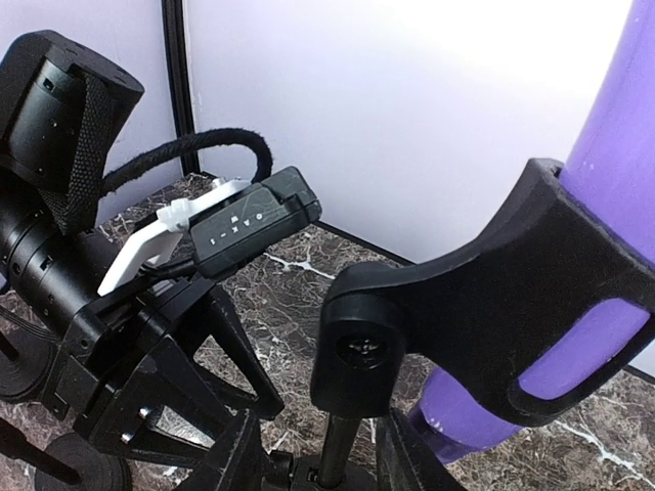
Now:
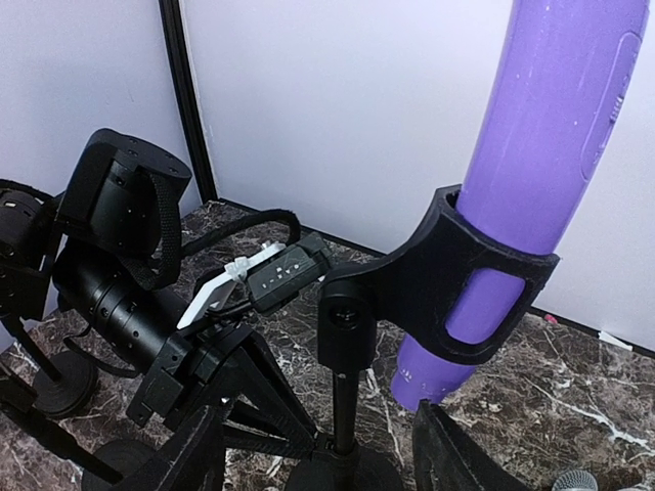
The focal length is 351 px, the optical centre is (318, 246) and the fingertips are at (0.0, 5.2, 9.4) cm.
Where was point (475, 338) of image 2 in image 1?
[558, 392]
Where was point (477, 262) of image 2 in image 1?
[611, 288]
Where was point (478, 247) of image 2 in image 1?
[620, 262]
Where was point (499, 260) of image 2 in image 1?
[646, 288]
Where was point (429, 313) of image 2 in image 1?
[500, 357]
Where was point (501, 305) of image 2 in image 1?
[610, 349]
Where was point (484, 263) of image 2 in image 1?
[620, 291]
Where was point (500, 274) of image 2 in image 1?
[632, 309]
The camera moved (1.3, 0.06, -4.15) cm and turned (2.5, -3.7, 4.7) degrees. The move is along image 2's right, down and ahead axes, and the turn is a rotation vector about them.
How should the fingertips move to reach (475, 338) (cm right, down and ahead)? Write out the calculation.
In image 1: (558, 392)
Lens distortion: too large to triangulate
Estimated depth ~ 9.7 cm
Right of the camera ~ 4.8 cm
Down from the camera ~ 2.8 cm
From the fingertips = (right, down, depth) - fingertips = (4.8, 2.8, 9.7) - (0.0, 5.2, 9.4) = (4.8, -2.4, 0.3) cm
Would closing now pinch that exact spot? no
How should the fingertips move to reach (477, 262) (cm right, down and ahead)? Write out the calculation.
In image 1: (611, 288)
Lens distortion: too large to triangulate
Estimated depth ~ 8.5 cm
Right of the camera ~ 4.2 cm
Down from the camera ~ 0.4 cm
From the fingertips = (right, down, depth) - fingertips = (4.2, 0.4, 8.5) - (0.0, 5.2, 9.4) = (4.2, -4.8, -0.9) cm
Would closing now pinch that exact spot? no
